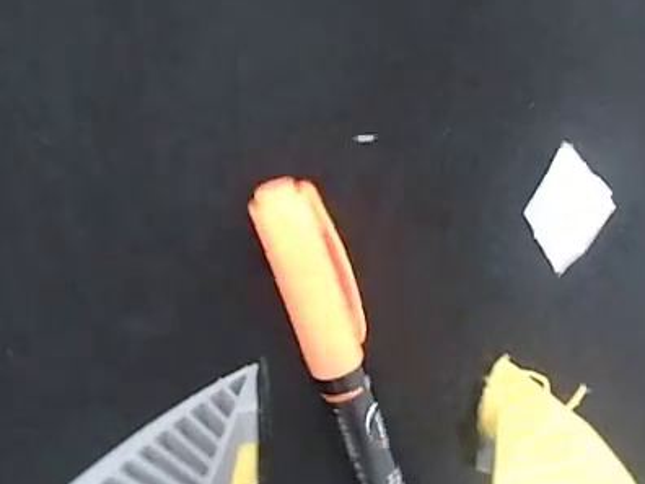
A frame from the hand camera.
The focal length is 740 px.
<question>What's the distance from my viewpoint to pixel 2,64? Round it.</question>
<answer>12 centimetres from the camera.</answer>
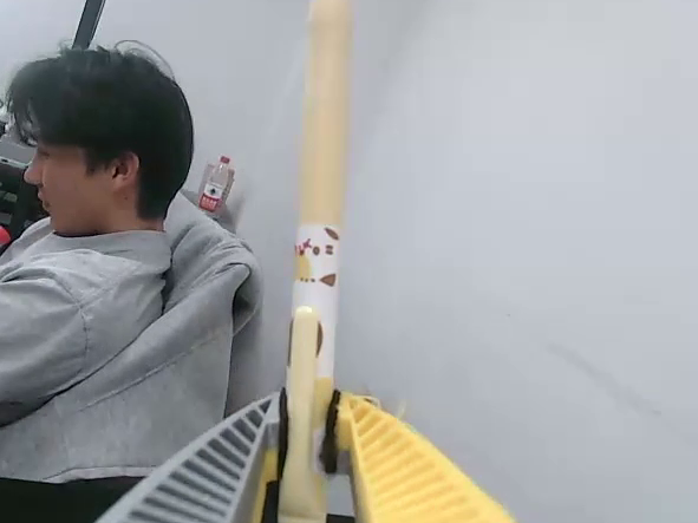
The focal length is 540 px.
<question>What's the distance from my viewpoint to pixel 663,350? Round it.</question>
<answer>67 centimetres from the camera.</answer>
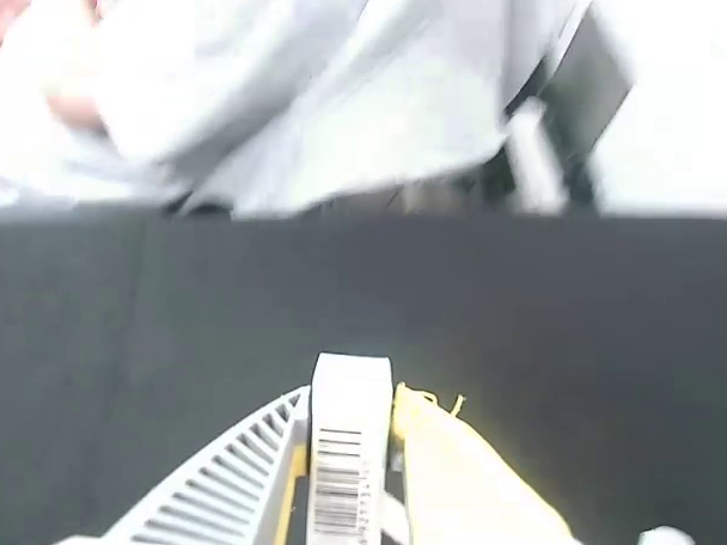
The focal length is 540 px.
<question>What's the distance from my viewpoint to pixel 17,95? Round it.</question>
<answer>53 centimetres from the camera.</answer>
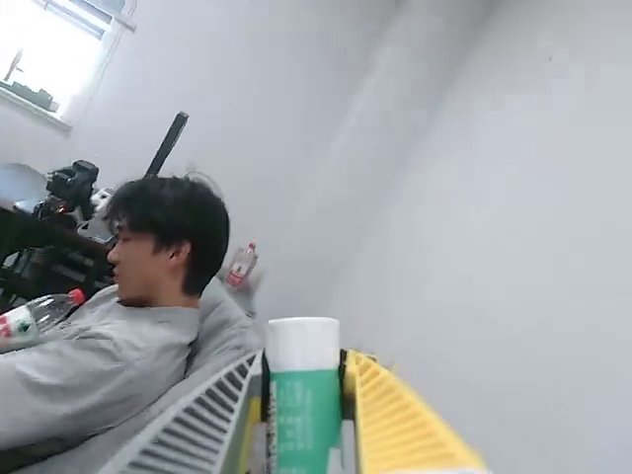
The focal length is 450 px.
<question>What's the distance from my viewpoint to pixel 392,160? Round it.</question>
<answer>169 centimetres from the camera.</answer>
